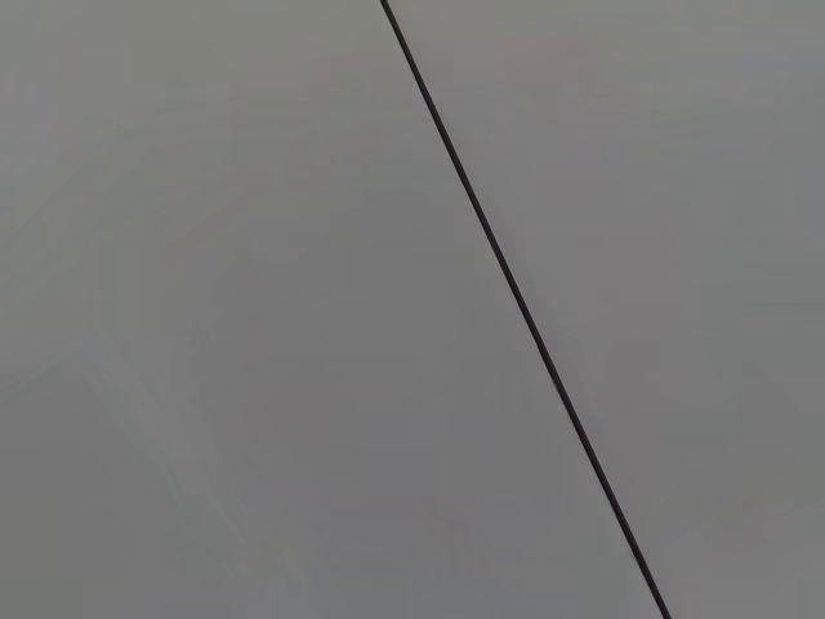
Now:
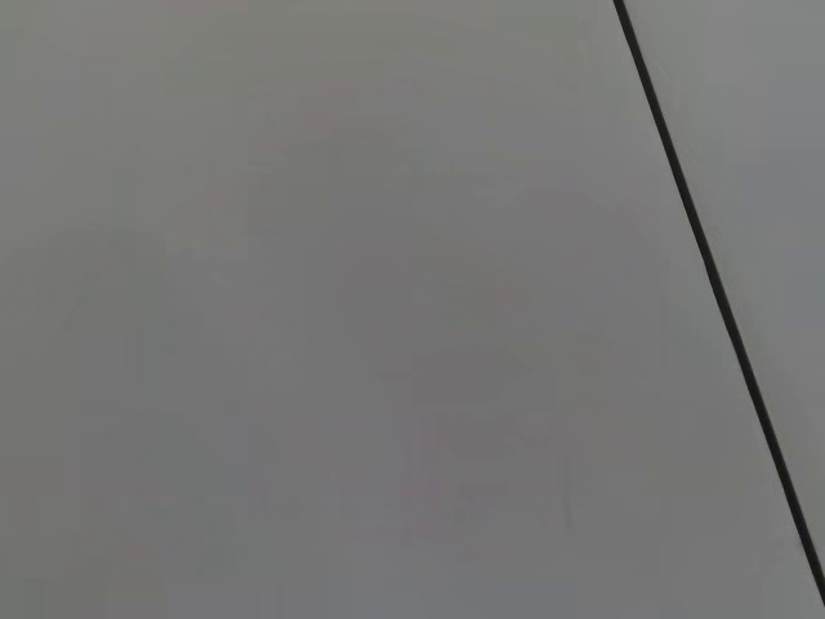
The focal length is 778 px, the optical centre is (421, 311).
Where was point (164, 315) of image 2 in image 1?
[99, 430]
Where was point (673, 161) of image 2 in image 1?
[507, 270]
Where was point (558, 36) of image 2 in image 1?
[412, 181]
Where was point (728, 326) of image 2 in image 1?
[561, 392]
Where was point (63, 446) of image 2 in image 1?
[12, 557]
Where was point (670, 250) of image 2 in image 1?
[512, 338]
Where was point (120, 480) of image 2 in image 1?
[66, 581]
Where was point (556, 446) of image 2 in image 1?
[441, 503]
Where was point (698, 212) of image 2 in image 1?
[529, 307]
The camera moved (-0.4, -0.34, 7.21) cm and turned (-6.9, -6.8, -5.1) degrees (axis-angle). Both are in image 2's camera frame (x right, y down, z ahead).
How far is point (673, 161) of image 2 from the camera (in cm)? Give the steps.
Match in image 1: (507, 270)
Lens distortion: small
Without the rotation = (507, 270) rotated by (6.9, 6.8, 5.1) degrees = (612, 185)
Disparity in x = 612 - 673 = -61 px
Pixels from centre = 612 - 421 = 191 px
Depth = (focal length * move right - pixels from centre * move ahead) / disparity = (778 * (-0.4) - 191 * 7.21) / (-61) = (-311.2 - 1377.11) / (-61) = -1688.31 / (-61) = 27.7 cm
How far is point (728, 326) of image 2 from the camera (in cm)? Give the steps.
Match in image 1: (561, 392)
Lens distortion: small
Without the rotation = (561, 392) rotated by (6.9, 6.8, 5.1) degrees = (654, 316)
Disparity in x = 654 - 728 = -74 px
Pixels from centre = 654 - 421 = 233 px
Depth = (focal length * move right - pixels from centre * move ahead) / disparity = (778 * (-0.4) - 233 * 7.21) / (-74) = (-311.2 - 1679.93) / (-74) = -1991.13 / (-74) = 26.9 cm
